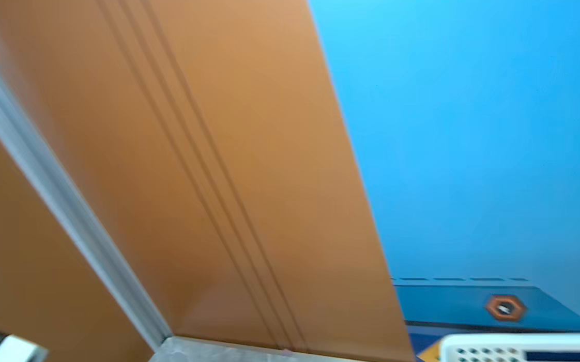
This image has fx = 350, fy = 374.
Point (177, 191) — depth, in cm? Maybe 59.4 centimeters.
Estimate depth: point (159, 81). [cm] 50.2 centimeters.
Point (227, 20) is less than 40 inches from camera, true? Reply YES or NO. YES
